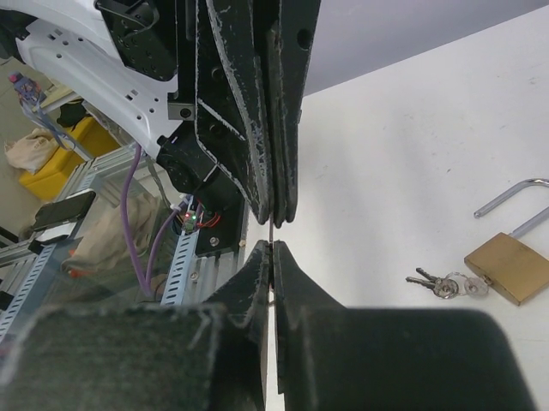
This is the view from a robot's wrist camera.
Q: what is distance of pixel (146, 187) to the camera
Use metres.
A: Approx. 0.817 metres
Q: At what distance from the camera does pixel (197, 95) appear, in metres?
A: Approx. 0.170 metres
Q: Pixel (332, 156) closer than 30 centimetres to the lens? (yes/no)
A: No
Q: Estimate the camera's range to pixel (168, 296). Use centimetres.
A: Approx. 46.1 centimetres
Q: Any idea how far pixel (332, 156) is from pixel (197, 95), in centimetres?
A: Approx. 35.5 centimetres
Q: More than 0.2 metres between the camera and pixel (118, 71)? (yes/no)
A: Yes
